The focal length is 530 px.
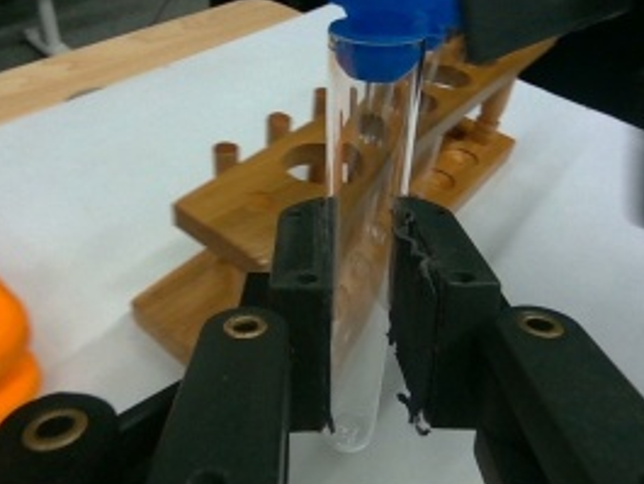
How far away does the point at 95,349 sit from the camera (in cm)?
21.0

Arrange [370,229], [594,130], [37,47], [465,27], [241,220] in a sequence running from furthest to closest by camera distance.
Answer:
[37,47], [594,130], [241,220], [465,27], [370,229]

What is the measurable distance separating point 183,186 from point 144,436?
9.15 inches

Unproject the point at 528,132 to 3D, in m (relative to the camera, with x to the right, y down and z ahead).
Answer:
(0.144, -0.077, 0.370)

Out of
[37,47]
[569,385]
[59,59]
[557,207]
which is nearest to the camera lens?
[569,385]

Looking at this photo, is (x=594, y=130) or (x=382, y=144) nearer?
(x=382, y=144)

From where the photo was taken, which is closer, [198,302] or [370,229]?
[370,229]

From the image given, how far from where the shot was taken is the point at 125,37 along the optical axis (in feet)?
1.470

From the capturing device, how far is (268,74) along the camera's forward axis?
0.387 metres

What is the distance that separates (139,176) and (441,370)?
24.7cm

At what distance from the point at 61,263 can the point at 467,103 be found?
0.192 m

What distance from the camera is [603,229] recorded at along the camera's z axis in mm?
302

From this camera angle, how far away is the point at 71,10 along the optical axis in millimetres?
1861

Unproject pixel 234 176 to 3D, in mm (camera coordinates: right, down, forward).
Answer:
(-27, -20, 162)

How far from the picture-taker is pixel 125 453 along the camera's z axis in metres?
0.063

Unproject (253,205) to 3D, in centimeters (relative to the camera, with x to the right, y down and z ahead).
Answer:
(-2.0, -1.1, 15.3)

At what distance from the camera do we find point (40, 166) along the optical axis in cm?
28.4

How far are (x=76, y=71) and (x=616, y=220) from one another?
39.1 cm

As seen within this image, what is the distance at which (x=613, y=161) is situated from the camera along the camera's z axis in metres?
0.355

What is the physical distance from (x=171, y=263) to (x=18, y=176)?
10.7cm

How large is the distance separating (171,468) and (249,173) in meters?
0.121

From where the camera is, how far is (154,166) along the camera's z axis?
29.6cm

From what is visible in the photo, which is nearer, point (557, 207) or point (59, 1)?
point (557, 207)
